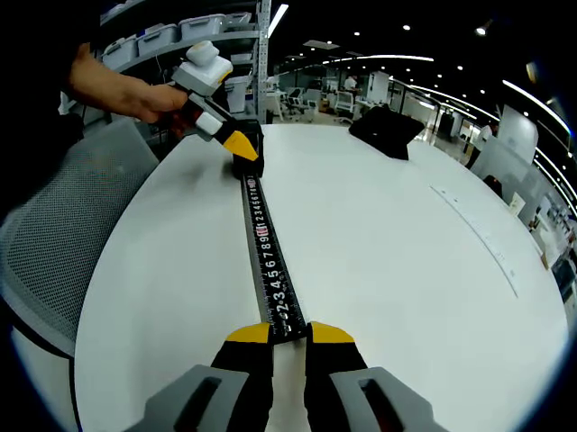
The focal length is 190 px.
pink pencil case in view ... nope
the spot at [403, 234]/the spot at [274, 95] farther from lens ... the spot at [274, 95]
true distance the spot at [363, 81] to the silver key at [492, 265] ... not in frame
case pixel ... [249, 168]
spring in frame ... nope
